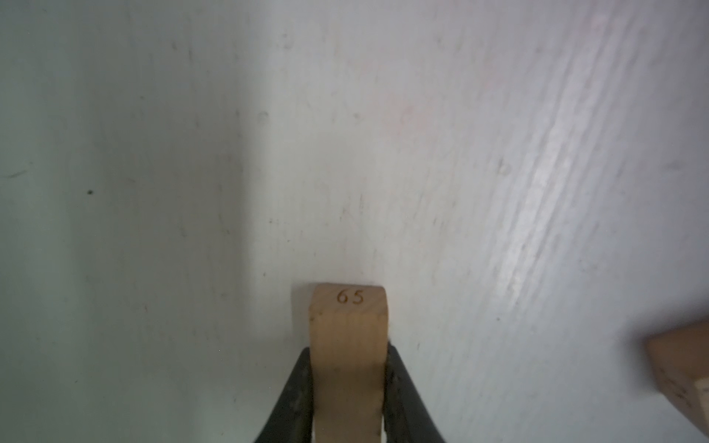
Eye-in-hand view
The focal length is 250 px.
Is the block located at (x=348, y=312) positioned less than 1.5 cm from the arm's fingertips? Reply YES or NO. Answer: NO
